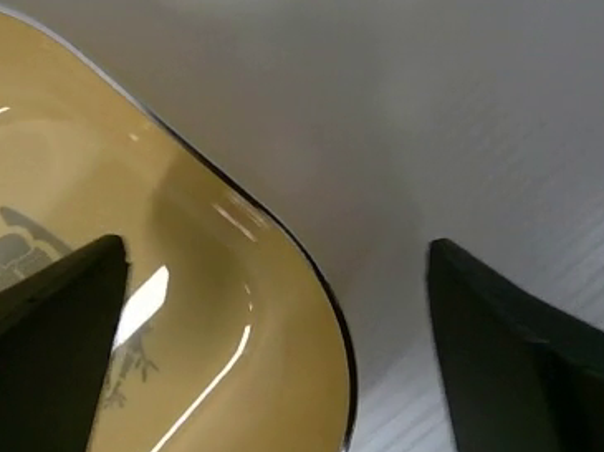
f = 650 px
The spot at pixel (462, 308) — depth? No need to be exact. Reply in plain English. From the lens, the spot at pixel (462, 308) is about 118 mm away.
The spot at pixel (85, 381) — depth? No need to be exact. Reply in plain English. From the lens, the spot at pixel (85, 381) is about 124 mm away.
The spot at pixel (244, 131) — depth? No need to be exact. Reply in plain English. From the lens, the spot at pixel (244, 131) is about 159 mm away.
The spot at pixel (338, 47) — depth? No need to be exact. Reply in plain English. From the lens, the spot at pixel (338, 47) is about 152 mm away.
The spot at pixel (412, 275) — depth? No need to be exact. Reply in plain English. From the lens, the spot at pixel (412, 275) is about 163 mm away.
The spot at pixel (502, 283) — depth? No need to be exact. Reply in plain English. From the lens, the spot at pixel (502, 283) is about 114 mm away.
Could you estimate how far the spot at pixel (244, 153) is from the camera? No need to be exact. Reply in plain English. The camera is separated from the spot at pixel (244, 153) by 160 mm.
Distance from the spot at pixel (502, 283) to the spot at pixel (462, 308)? No need to be exact. Reply in plain English. Between the spot at pixel (462, 308) and the spot at pixel (502, 283), the distance is 9 mm.
